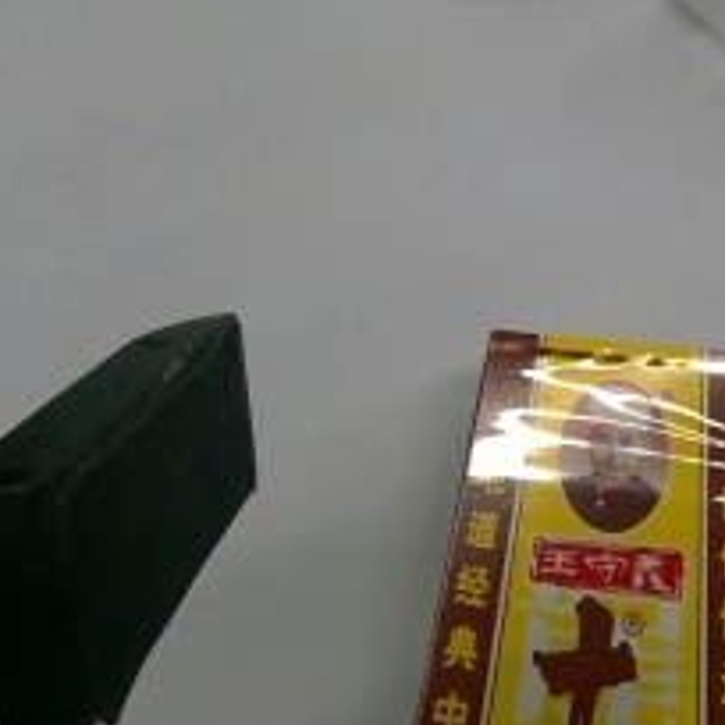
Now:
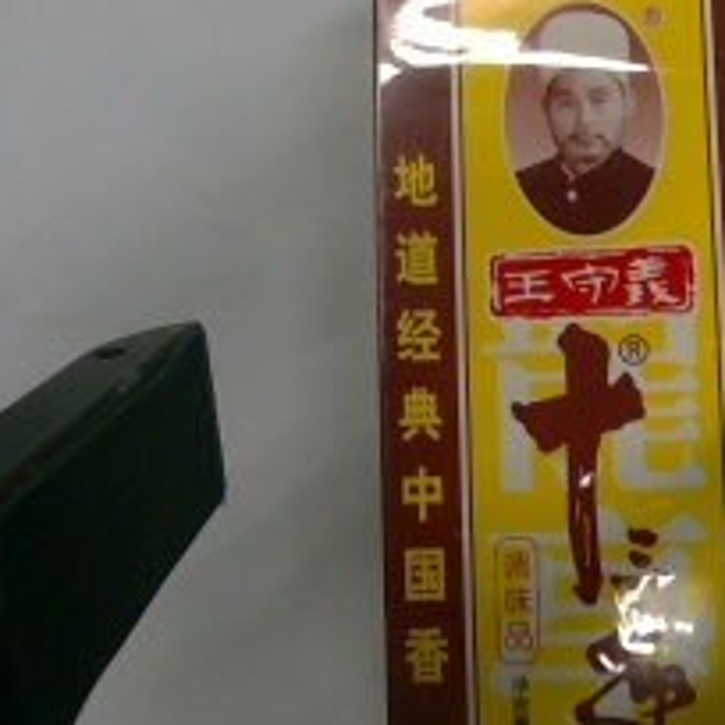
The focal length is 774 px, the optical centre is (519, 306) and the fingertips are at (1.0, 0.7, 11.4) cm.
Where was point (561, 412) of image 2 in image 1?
[571, 664]
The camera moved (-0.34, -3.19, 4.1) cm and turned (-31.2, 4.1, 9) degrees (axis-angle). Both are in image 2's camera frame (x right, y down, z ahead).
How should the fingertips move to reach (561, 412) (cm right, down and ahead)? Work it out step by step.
Match in image 1: (571, 664)
Lens distortion: small
Corrected for the turn = (571, 664) rotated by (31.2, -4.1, -9) degrees = (531, 214)
Shift in y = 214 − 412 = -198 px
Pixels from centre = 214 − 306 = -92 px
Depth = (focal length × move down − pixels from centre × move ahead) ÷ shift = (774 × (-3.19) − (-92) × 4.1) ÷ (-198) = (-2469.06 − (-377.2)) ÷ (-198) = -2091.86 ÷ (-198) = 10.6 cm
Right of the camera = (x − centre x) × depth ÷ focal length = (561 − 519) × 10.6 ÷ 774 = 0.6 cm
Down from the camera = (y − centre y) × depth ÷ focal length = (412 − 306) × 10.6 ÷ 774 = 1.5 cm
Offset = (right, down, depth) − fingertips = (0.6, 1.5, 10.6) − (1.0, 0.7, 11.4) = (-0.4, 0.8, -0.8) cm
Would closing now pinch that exact spot? yes
